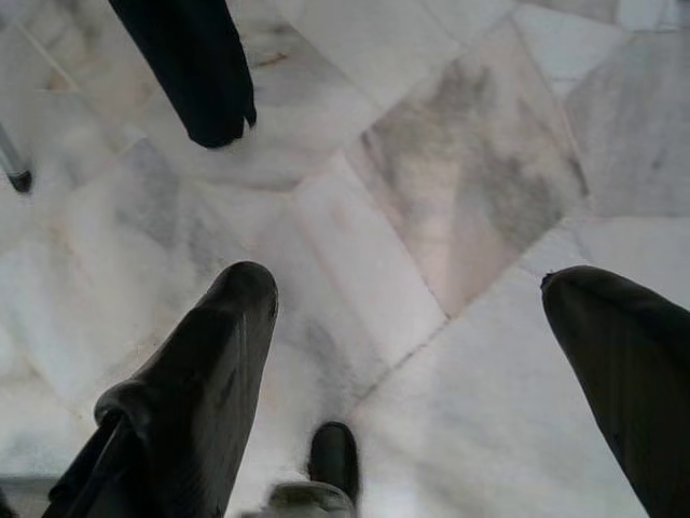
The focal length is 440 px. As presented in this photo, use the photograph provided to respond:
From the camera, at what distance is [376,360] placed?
0.62 m

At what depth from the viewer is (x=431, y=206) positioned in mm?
669

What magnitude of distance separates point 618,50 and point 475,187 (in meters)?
0.36

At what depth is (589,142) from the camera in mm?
680

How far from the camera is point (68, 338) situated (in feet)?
2.14

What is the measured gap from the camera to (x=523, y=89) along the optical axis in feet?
2.31

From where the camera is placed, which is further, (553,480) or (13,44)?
(13,44)

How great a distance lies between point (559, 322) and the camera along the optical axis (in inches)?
3.74

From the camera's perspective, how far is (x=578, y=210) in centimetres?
65.7

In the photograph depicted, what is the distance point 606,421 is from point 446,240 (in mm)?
589

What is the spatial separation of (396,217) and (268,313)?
0.58 meters

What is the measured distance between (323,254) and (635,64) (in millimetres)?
613

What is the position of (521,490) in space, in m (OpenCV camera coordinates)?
(0.239, 0.318, 0.583)

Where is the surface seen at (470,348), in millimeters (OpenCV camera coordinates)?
(181, 133, 622)

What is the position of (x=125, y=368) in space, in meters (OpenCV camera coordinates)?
(-0.326, 0.168, 0.641)

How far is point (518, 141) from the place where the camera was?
2.247 feet

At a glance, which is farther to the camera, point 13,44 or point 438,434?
point 13,44

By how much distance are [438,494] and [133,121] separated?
0.76 meters

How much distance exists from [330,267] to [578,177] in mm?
409

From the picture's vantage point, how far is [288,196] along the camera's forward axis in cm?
68.0
